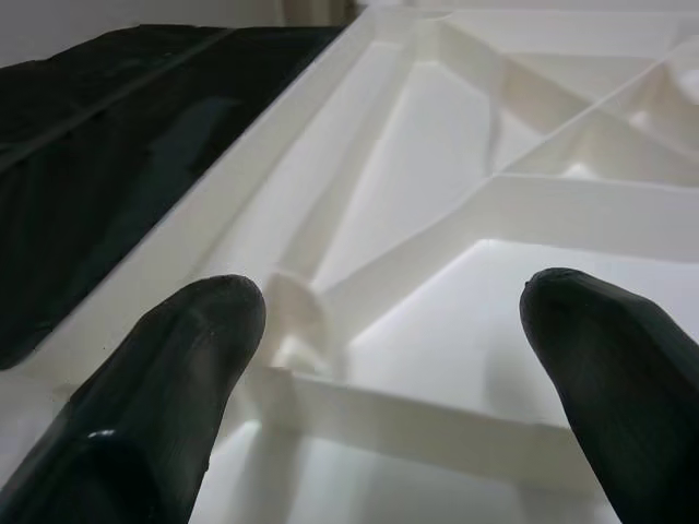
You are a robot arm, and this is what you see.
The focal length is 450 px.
- What is the depth value of the ribbed underside near x=459, y=209?
- About 16.2 centimeters from the camera.
- Taking depth into account, what's the distance between the ribbed underside near x=459, y=209 and the surface at x=274, y=455?
- Roughly 10.2 centimeters.
- Tell me which of the surface at x=274, y=455 and the surface at x=628, y=471 is more distant from the lens.
- That's the surface at x=274, y=455.
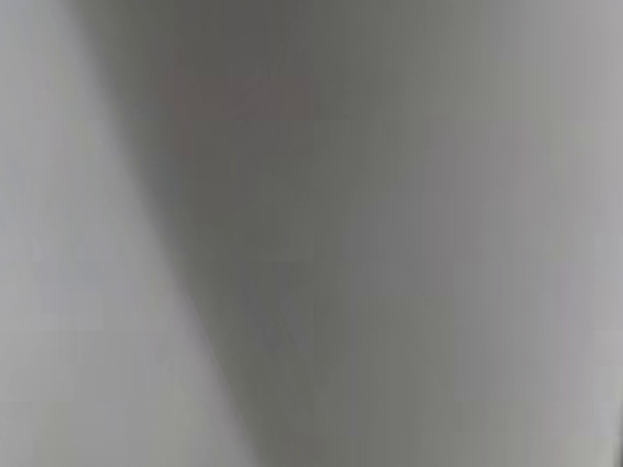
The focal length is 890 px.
- What is the depth value of the leg near x=273, y=204?
- About 5.4 centimeters from the camera.
- Taking depth into account, what's the distance between the surface at x=12, y=119 and the leg near x=273, y=204?
- Roughly 1.6 centimeters.
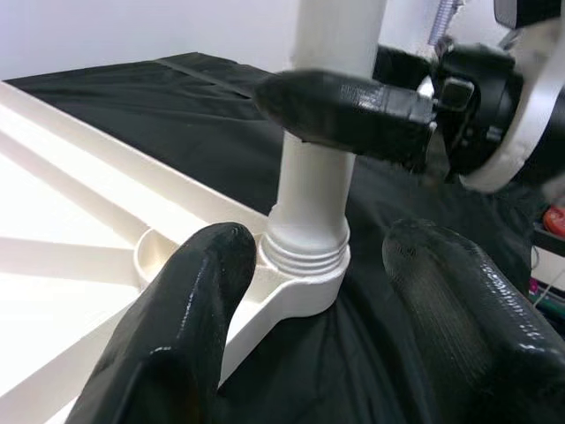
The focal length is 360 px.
- What is the depth value of the threaded collar near x=304, y=252?
- About 20.6 centimeters from the camera.
- Taking depth into account, what's the distance between the surface at x=458, y=241 and the threaded collar near x=304, y=252?
- Roughly 13.3 centimeters.
